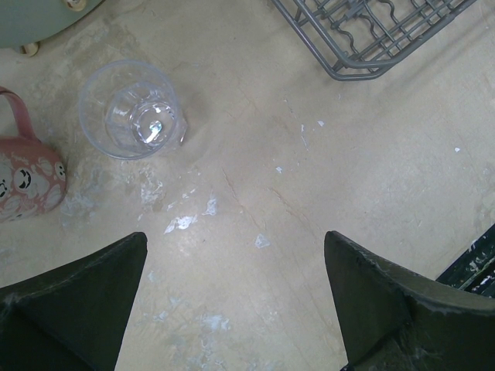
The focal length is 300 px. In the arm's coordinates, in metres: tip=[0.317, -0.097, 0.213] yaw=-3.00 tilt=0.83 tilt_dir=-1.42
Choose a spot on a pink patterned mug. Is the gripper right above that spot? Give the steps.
Pink patterned mug: at (32, 169)
Going straight down, the gripper lands at: (243, 209)
Offset right in the image ≈ -0.198 m
Offset up in the image ≈ 0.040 m
Image right, in the arm's axes = (cos(yaw), sin(yaw)) = (cos(-3.00), sin(-3.00)) = (-0.990, -0.141)
Image up, in the arm's axes = (-sin(yaw), cos(yaw)) = (0.141, -0.990)
Move = offset right · image right + offset up · image up = -0.198 · (-0.990, -0.141) + 0.040 · (0.141, -0.990) = (0.202, -0.012) m
Target = tip + move = (0.317, -0.097) + (0.202, -0.012) = (0.519, -0.109) m
Length of the move = √(0.202² + (-0.012)²) = 0.202 m
Lined up (within 0.02 m)? 0.202 ≥ 0.02, so no
